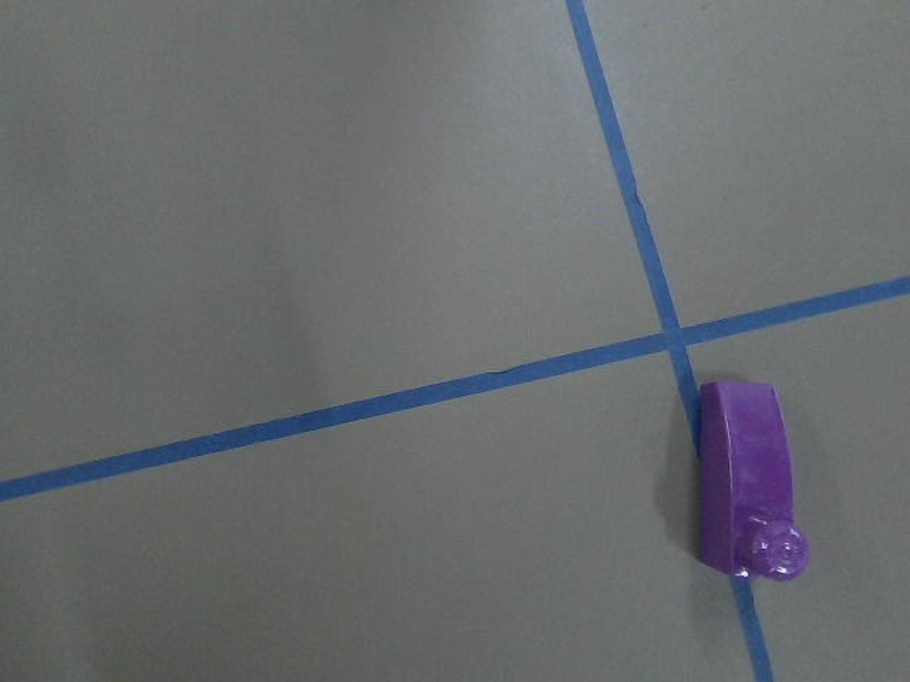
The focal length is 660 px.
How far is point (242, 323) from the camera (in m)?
0.360
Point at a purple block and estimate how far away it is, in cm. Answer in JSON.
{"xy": [750, 533], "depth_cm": 30.9}
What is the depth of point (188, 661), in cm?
33.7
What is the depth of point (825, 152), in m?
0.378
